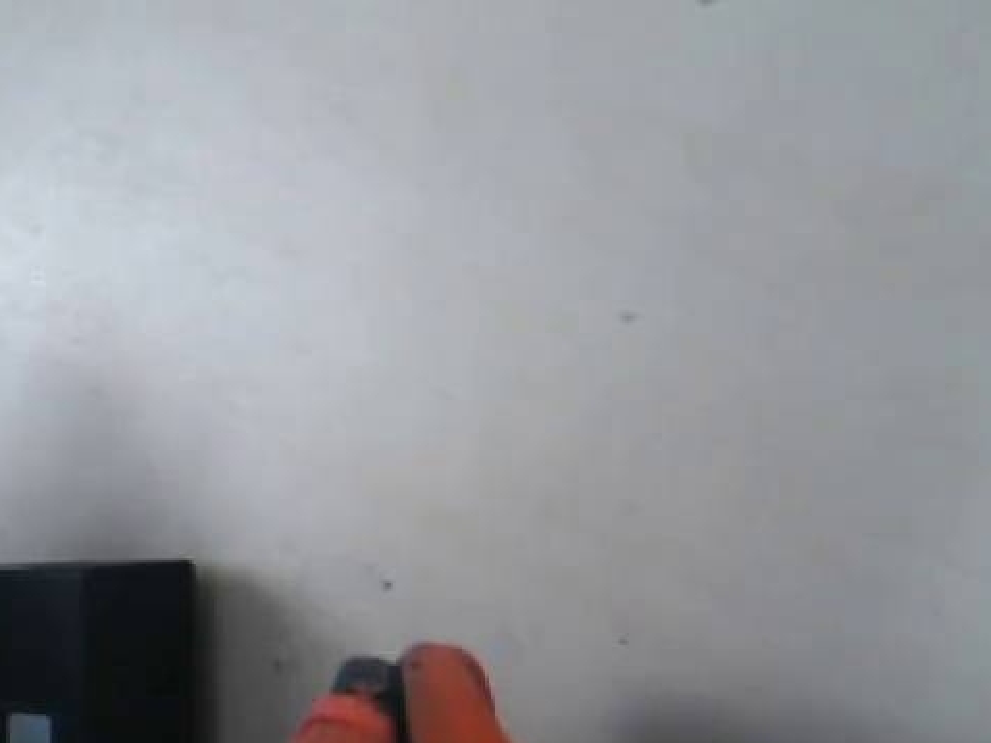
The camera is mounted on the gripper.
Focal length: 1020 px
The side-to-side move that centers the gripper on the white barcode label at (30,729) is 5.2 cm to the left.
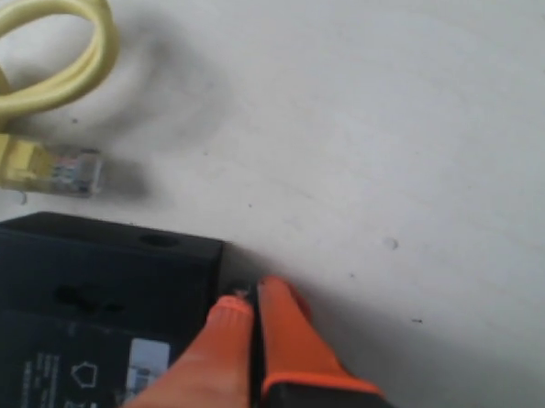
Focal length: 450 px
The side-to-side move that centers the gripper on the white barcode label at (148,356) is 2.5 cm to the left.
